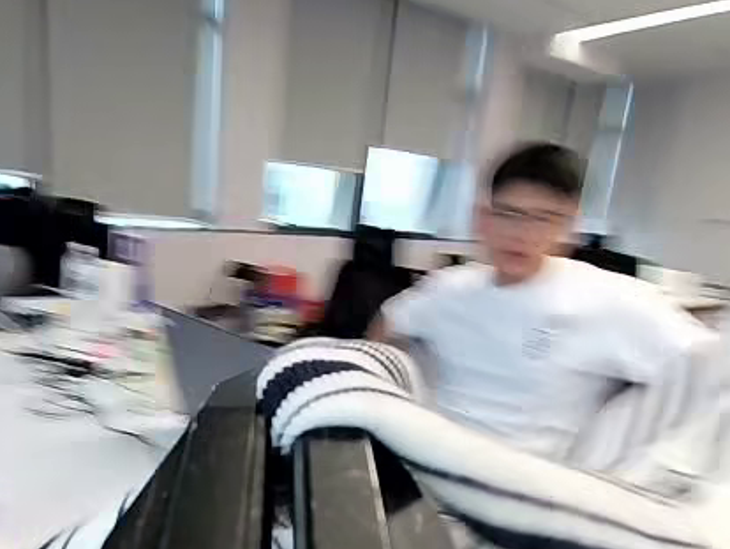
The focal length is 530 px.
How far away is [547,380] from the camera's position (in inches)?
42.61

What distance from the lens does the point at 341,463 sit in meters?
0.06

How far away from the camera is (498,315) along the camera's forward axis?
1143 mm

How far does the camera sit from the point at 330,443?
6.7cm

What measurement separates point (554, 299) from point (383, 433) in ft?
3.55

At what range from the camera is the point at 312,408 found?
0.07 m

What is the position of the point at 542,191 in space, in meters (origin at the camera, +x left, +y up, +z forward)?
(-0.302, 0.137, 1.006)

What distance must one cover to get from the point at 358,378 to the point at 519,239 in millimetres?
1002

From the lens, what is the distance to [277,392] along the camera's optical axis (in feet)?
0.24

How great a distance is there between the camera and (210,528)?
0.182 ft

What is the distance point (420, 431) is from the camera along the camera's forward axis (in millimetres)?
73

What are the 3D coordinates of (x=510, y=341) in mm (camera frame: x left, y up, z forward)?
(-294, -140, 1124)

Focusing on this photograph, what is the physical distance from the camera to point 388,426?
0.07 metres

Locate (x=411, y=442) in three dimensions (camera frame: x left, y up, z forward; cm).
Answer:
(-0.7, -2.3, 7.2)

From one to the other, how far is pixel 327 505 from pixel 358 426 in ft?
0.05
